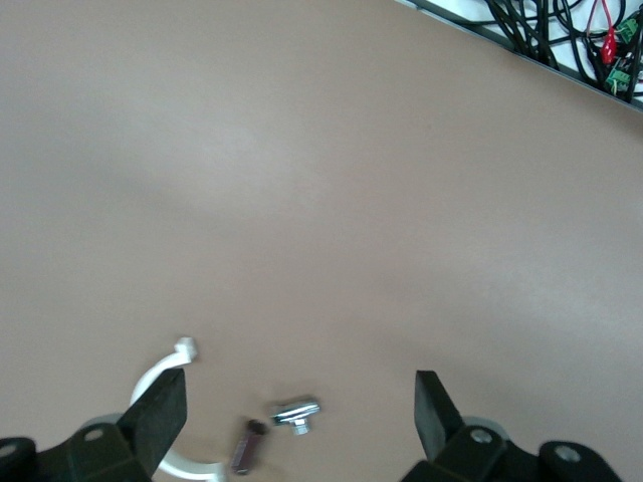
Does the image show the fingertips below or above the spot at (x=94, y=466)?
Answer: above
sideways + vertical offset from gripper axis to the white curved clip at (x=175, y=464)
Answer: 18.5 centimetres to the left and 25.3 centimetres down
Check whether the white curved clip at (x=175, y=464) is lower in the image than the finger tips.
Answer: yes
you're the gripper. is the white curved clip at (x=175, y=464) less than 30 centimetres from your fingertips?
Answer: no
